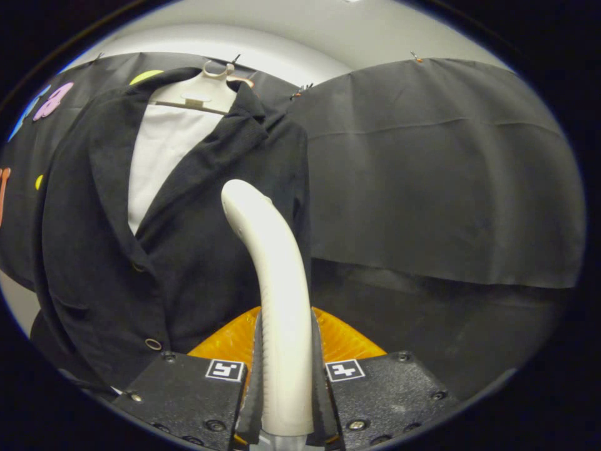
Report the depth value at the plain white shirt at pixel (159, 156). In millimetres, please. Roughly 167 millimetres
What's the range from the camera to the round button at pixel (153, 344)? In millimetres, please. Roughly 138 millimetres
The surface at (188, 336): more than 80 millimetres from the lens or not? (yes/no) Yes
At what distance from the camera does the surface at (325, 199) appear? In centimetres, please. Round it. Roughly 50 centimetres
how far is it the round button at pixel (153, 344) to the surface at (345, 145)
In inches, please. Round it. Roughly 23 inches
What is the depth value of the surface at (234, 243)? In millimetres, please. Roughly 207 millimetres
